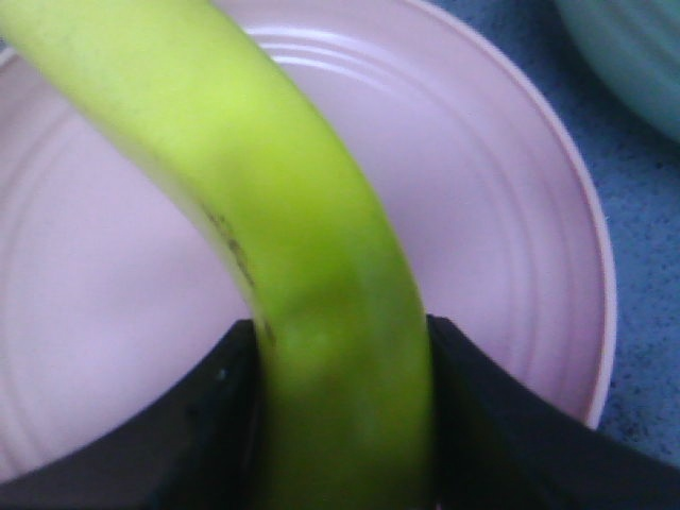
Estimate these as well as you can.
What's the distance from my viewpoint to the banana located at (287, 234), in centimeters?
9.0 centimeters or so.
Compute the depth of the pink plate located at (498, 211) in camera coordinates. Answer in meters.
I'd estimate 0.173 meters.
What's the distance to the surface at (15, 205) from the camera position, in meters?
Roughly 0.167 meters from the viewpoint.
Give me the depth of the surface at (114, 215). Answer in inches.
6.7 inches from the camera.
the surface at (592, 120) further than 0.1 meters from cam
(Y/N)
Y
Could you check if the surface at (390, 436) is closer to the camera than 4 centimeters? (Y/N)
N
